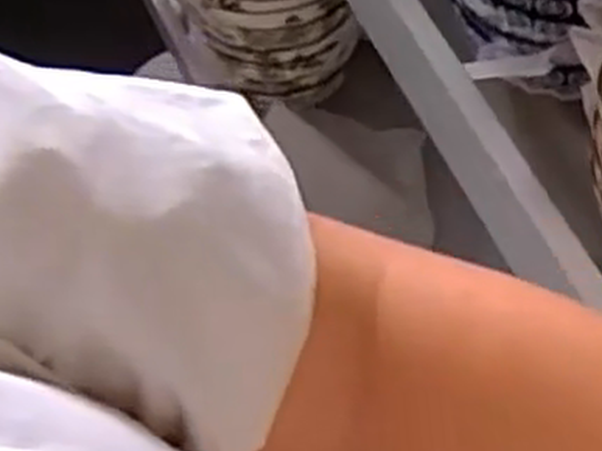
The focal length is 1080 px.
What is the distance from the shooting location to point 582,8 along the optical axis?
53.3 centimetres

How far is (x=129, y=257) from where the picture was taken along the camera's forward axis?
0.279 metres

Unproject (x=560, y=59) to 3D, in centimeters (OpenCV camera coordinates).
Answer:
(14.2, -9.1, 58.1)

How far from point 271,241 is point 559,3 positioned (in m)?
0.300

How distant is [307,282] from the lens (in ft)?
1.015

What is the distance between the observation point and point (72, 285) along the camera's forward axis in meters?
0.273

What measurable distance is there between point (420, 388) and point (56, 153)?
120 millimetres

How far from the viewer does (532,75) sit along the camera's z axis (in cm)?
58.8

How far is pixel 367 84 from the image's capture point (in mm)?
1122

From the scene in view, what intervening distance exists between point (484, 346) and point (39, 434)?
0.132m

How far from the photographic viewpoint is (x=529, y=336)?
1.043 feet

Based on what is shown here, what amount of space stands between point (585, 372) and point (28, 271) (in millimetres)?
154

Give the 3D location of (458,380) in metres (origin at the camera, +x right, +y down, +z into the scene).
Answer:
(0.046, 0.045, 0.316)

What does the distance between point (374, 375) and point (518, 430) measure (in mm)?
45

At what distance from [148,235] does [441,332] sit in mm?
92

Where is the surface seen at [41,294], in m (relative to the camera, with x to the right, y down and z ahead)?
(-0.058, 0.016, 0.270)

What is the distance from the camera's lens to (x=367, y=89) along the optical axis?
1124 mm

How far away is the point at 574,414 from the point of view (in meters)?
0.310
